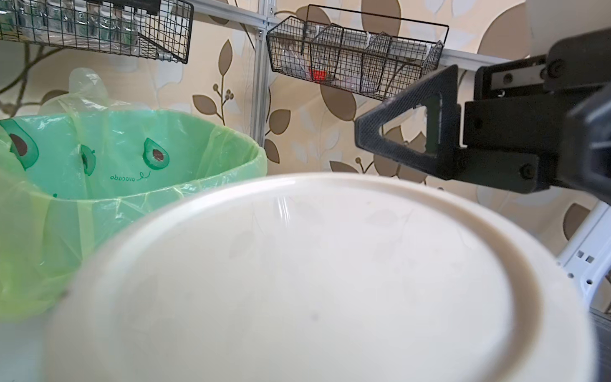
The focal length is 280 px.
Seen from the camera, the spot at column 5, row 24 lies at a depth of 33 cm.
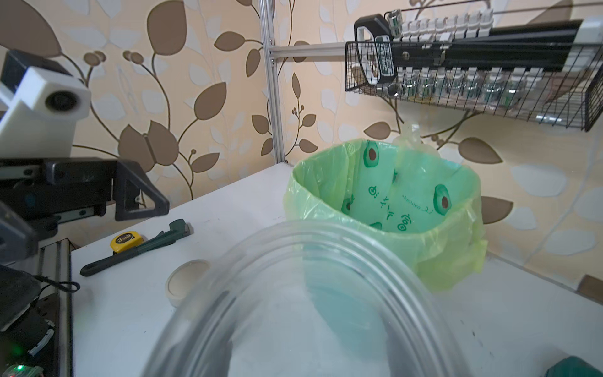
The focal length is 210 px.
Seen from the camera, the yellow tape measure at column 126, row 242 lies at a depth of 55 cm.
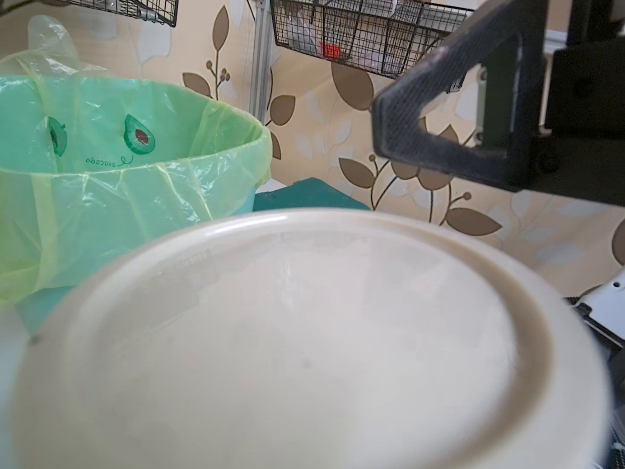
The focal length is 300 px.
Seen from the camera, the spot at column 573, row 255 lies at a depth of 60 cm.
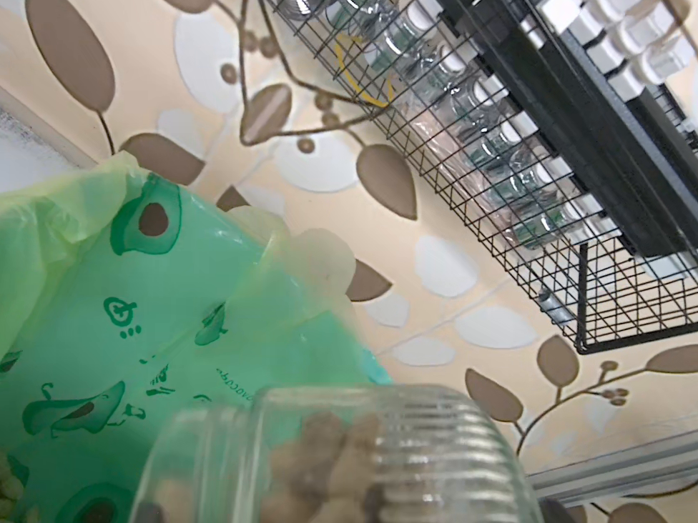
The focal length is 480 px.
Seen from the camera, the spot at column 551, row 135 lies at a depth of 24 cm.
